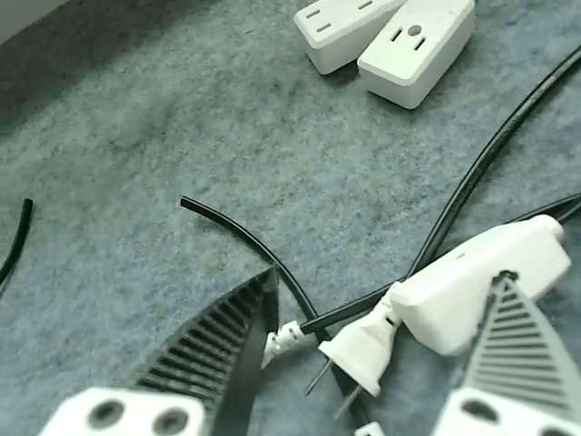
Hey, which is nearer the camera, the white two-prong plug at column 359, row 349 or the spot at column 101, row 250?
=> the white two-prong plug at column 359, row 349
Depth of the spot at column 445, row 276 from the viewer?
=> 4.8 in
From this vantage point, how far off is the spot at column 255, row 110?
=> 8.5 in
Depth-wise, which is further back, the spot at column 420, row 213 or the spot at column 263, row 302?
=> the spot at column 420, row 213
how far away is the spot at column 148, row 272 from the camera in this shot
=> 7.9 in
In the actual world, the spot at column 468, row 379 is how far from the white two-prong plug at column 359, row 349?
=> 2.4 in
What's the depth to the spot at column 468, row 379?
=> 3.1 in
